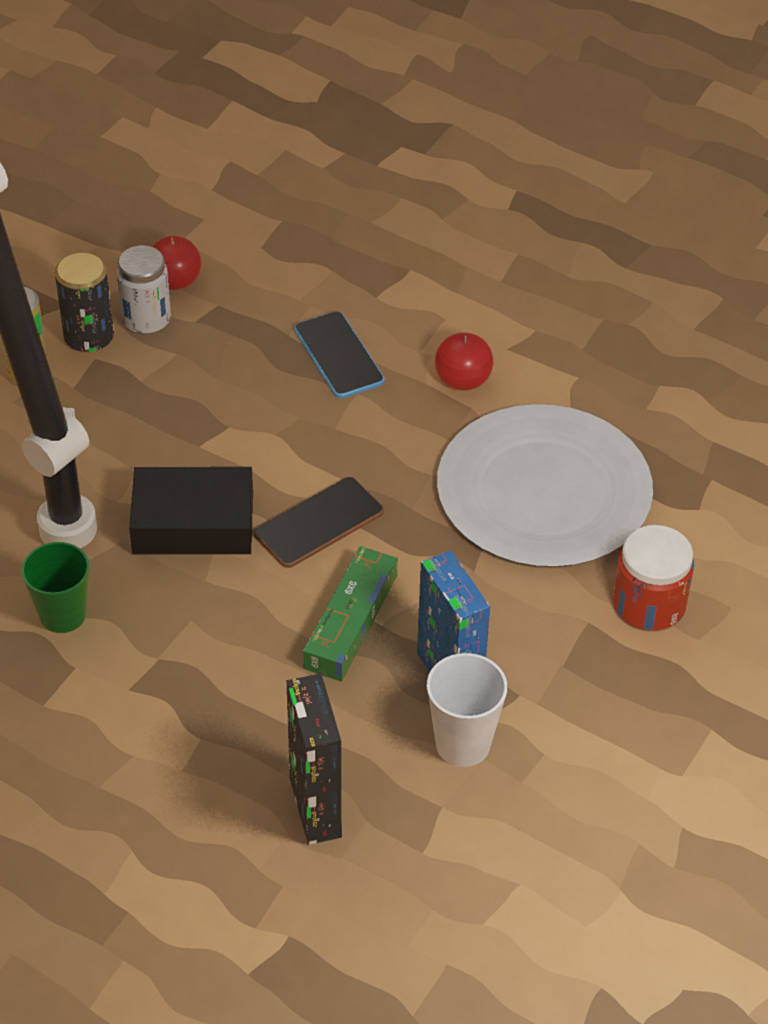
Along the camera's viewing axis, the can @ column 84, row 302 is 2.78 meters out.
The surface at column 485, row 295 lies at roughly 2.93 meters from the camera.
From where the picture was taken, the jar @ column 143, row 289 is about 2.81 meters away.
